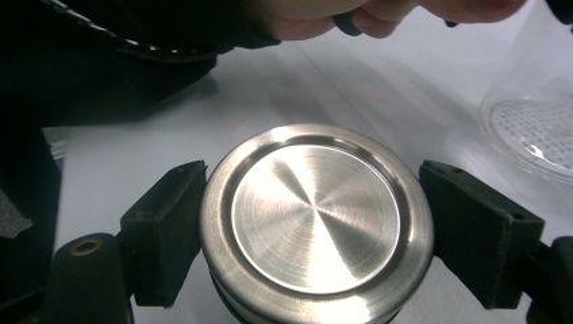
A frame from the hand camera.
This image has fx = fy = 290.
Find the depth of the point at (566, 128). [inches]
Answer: 7.8 in.
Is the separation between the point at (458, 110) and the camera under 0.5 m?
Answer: Yep.
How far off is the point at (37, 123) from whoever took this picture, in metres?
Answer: 0.211 m.
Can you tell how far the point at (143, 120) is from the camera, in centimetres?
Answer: 21.7 cm.
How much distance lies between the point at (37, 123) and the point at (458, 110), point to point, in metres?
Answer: 0.306 m.
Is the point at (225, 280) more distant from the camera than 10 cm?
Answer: Nope.
